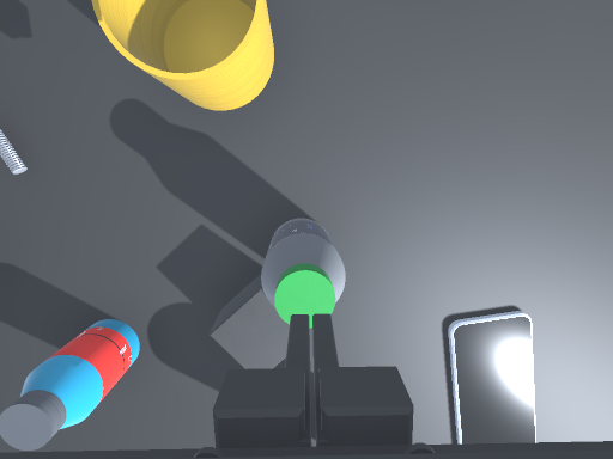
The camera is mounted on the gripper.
**Question:** what depth is the phone seen at (493, 378) at
(1) 42.8 cm
(2) 30.5 cm
**Answer:** 2

**Question:** Estimate the real-world distance between the phone seen at (493, 378) and pixel (67, 393).
(1) 32.1 cm
(2) 49.9 cm
(3) 20.6 cm
**Answer:** 1

**Question:** Depth to pixel (559, 372), please.
(1) 31.5 cm
(2) 14.5 cm
**Answer:** 1

**Question:** how far away is the block seen at (252, 329) from the camera in this shot
(1) 118.0 cm
(2) 24.7 cm
(3) 70.0 cm
(4) 41.6 cm
**Answer:** 2

**Question:** Please compute the straight-line distance between the bottle seen at (302, 274) and the block seen at (252, 329).
(1) 9.6 cm
(2) 5.4 cm
**Answer:** 1

